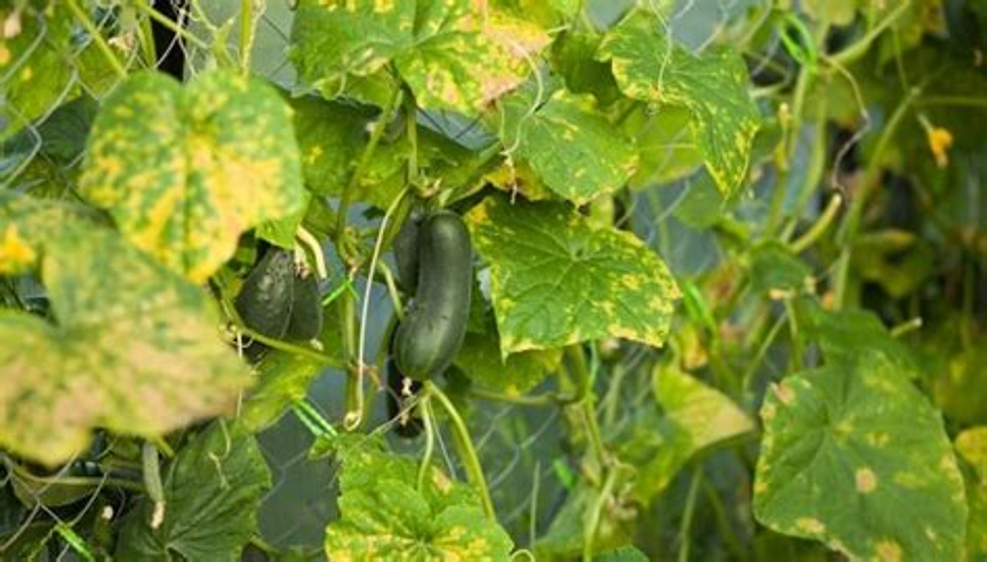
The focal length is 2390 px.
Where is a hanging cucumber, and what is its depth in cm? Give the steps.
Position in the image: (436, 298)
Edges: (421, 379), (452, 213)
Size in the image = √((452 − 421)² + (379 − 213)²) = 169 px
Real size ≈ 11.6 cm
Distance from the camera = focal length × real size ÷ size in the image = 2390 × 11.6 ÷ 169 = 164.0 cm
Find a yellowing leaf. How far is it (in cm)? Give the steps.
Position in the image: (192, 165)
Edges: (82, 173), (298, 159)
Size in the image = √((298 − 82)² + (173 − 159)²) = 216 px
Real size ≈ 12.3 cm
Distance from the camera = focal length × real size ÷ size in the image = 2390 × 12.3 ÷ 216 = 136.1 cm
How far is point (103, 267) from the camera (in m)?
1.333
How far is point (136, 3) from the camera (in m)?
1.518
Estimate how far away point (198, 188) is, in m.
1.348
